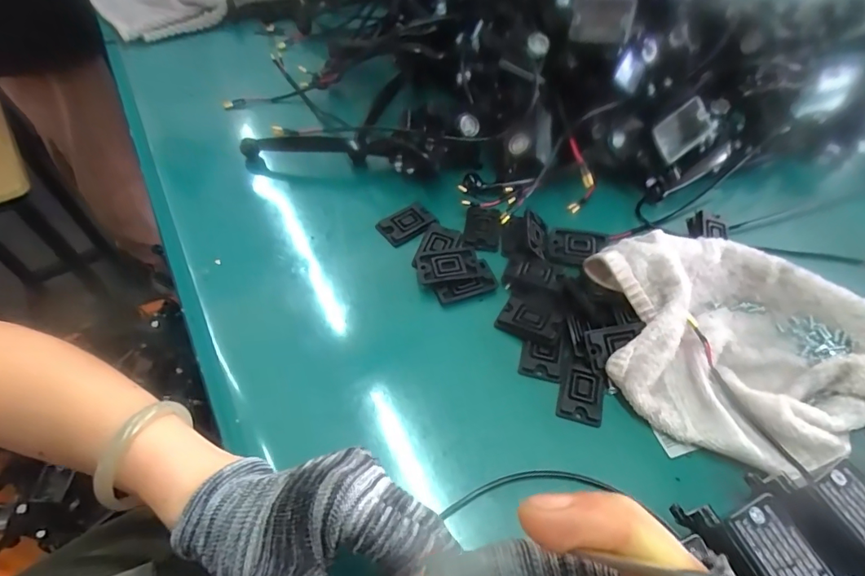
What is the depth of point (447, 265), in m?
0.39
